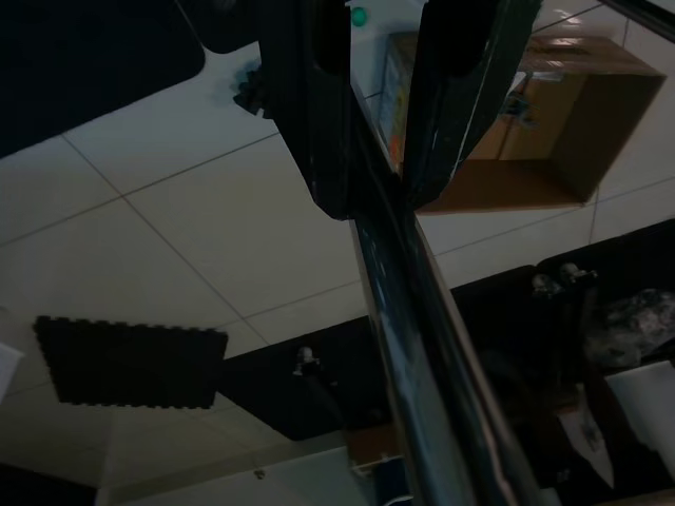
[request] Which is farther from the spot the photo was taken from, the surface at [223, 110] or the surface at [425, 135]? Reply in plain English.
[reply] Between the surface at [425, 135] and the surface at [223, 110], the one that lies farther from the camera is the surface at [223, 110].
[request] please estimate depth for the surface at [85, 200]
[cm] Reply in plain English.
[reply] The surface at [85, 200] lies at roughly 83.5 centimetres from the camera.
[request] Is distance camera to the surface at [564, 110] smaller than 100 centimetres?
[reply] yes
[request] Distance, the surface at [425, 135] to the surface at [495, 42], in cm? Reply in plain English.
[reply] The surface at [425, 135] and the surface at [495, 42] sit about 1.9 centimetres from each other.
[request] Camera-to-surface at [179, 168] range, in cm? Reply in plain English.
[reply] The distance between the lens and the surface at [179, 168] is 81.3 centimetres.
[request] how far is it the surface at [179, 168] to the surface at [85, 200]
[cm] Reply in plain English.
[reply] Measured point to point, the surface at [179, 168] and the surface at [85, 200] are 20.6 centimetres apart.
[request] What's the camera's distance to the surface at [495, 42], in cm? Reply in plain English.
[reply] Looking through the camera, the surface at [495, 42] is about 6.2 centimetres away.
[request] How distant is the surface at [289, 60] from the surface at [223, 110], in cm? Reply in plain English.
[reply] Between the surface at [223, 110] and the surface at [289, 60], the distance is 73.8 centimetres.
